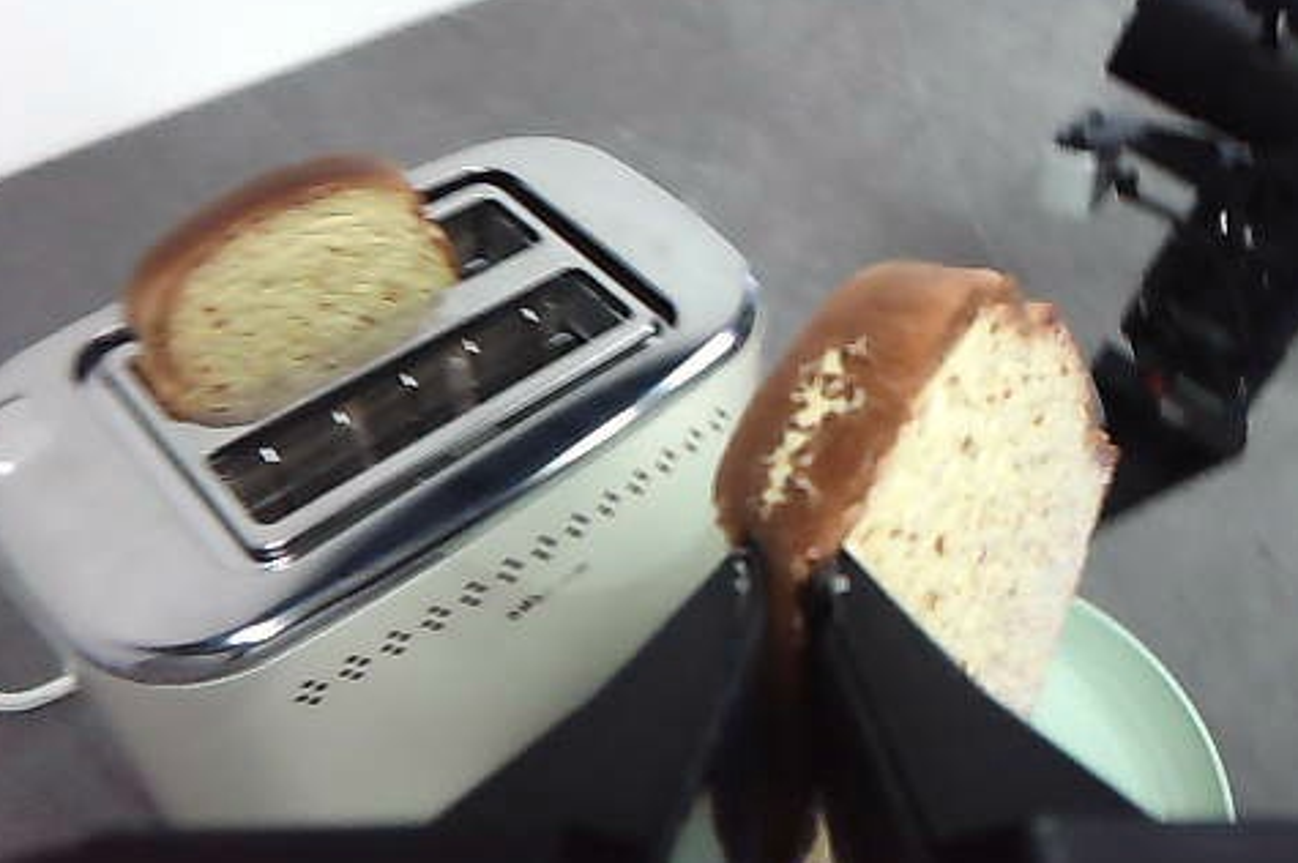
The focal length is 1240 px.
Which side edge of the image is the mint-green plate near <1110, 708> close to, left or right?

Right

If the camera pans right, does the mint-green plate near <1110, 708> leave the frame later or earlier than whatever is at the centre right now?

Later

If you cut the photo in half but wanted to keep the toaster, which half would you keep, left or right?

Left

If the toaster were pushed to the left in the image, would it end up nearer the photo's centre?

No

